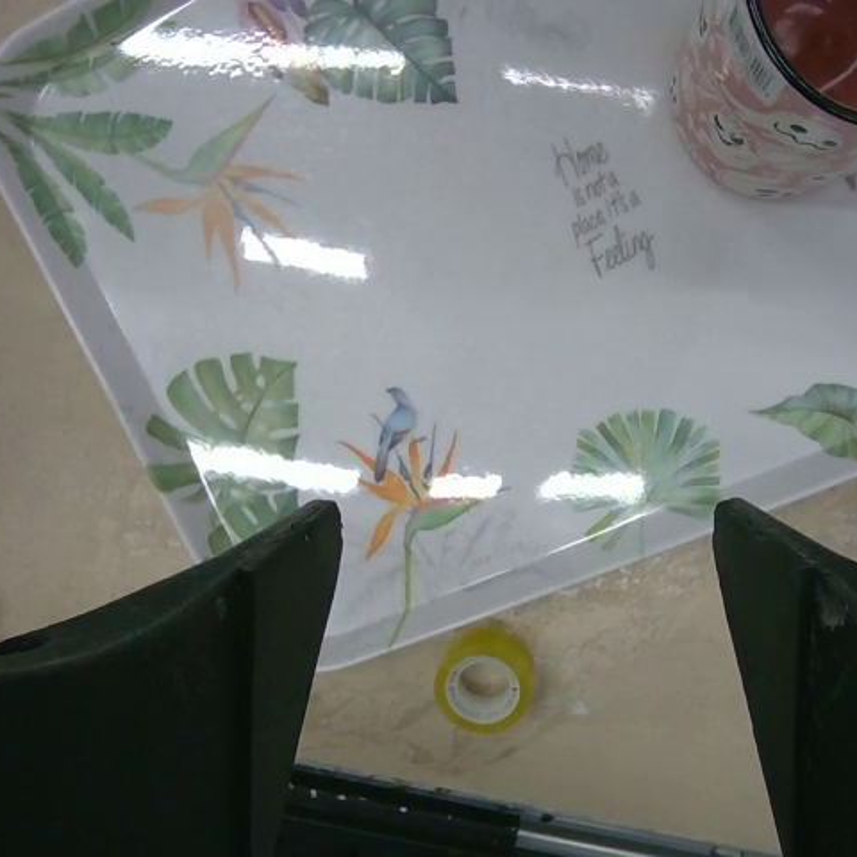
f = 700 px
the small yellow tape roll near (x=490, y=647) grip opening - 2 in.
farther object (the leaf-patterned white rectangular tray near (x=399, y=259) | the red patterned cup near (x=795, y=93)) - The leaf-patterned white rectangular tray.
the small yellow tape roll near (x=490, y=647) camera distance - 13 in.
